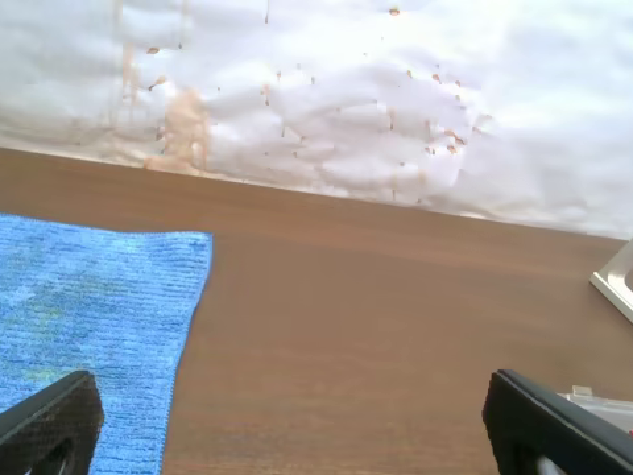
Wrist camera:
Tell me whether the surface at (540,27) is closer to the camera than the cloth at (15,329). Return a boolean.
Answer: False
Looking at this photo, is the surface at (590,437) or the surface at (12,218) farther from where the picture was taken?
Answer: The surface at (12,218)
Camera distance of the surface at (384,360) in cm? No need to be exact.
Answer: 36 centimeters
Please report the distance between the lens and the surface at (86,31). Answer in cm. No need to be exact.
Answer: 51 centimeters
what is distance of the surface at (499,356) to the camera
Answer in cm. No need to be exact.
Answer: 39 centimeters
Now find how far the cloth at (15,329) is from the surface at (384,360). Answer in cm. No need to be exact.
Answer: 29 centimeters
